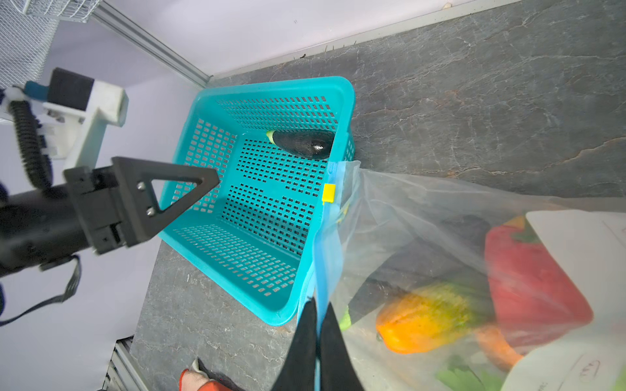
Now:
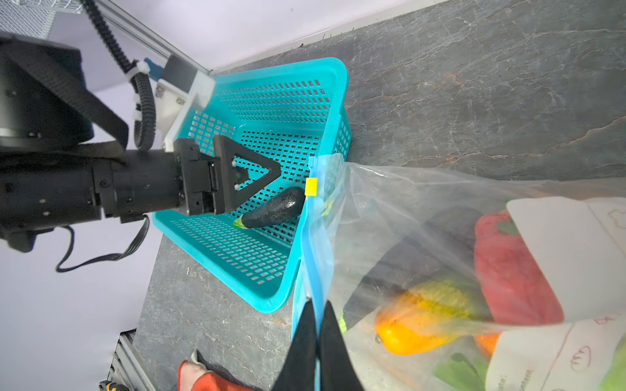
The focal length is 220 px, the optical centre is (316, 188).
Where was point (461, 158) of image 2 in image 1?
[462, 173]
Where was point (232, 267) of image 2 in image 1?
[238, 278]
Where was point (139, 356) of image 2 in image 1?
[136, 364]
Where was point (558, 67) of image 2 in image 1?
[552, 90]
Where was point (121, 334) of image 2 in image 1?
[117, 342]
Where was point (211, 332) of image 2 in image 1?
[213, 340]
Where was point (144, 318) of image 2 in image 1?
[142, 326]
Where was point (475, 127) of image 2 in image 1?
[475, 144]
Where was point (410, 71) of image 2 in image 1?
[412, 86]
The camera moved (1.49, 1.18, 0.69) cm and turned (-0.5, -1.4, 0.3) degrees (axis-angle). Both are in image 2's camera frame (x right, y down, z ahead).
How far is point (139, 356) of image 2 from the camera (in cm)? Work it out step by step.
In image 1: (136, 364)
Lens distortion: small, but non-square pixels can throw off triangulation
Estimated depth: about 52.5 cm
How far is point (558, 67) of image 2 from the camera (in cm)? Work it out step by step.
In image 1: (552, 90)
Lens distortion: small, but non-square pixels can throw off triangulation
Estimated depth: about 21.6 cm
